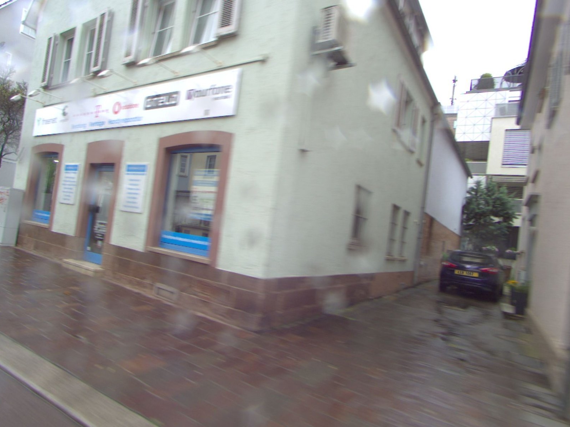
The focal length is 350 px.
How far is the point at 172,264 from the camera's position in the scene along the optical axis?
5.72 metres

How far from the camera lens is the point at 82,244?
7407 millimetres

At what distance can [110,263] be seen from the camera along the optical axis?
21.9 feet

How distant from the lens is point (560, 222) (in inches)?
228

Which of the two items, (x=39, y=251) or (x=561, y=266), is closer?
(x=561, y=266)

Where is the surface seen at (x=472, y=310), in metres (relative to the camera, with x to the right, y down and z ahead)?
(4.88, 2.44, 9.37)

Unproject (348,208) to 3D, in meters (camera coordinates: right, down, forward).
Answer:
(1.24, -0.09, 6.97)

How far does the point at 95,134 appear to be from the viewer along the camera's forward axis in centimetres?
746

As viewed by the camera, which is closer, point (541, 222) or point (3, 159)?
point (541, 222)

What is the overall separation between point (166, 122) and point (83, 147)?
112 inches

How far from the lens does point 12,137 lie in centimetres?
1507

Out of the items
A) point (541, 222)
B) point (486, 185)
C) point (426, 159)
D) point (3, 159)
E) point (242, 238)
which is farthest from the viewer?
point (486, 185)

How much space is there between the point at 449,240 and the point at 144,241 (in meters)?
16.3

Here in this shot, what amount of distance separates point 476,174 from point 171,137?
25.8 m

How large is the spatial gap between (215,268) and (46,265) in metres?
4.52

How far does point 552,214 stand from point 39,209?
11.9 m

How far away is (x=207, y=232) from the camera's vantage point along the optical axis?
1173 cm

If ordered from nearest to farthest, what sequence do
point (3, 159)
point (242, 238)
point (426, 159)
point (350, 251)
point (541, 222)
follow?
point (242, 238)
point (350, 251)
point (541, 222)
point (426, 159)
point (3, 159)

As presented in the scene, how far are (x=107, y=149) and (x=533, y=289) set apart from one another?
998cm

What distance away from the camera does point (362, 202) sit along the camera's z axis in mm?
7886

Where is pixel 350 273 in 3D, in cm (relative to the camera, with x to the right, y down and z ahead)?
(134, 118, 729)

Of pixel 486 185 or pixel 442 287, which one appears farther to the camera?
pixel 486 185

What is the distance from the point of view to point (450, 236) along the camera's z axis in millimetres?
18253
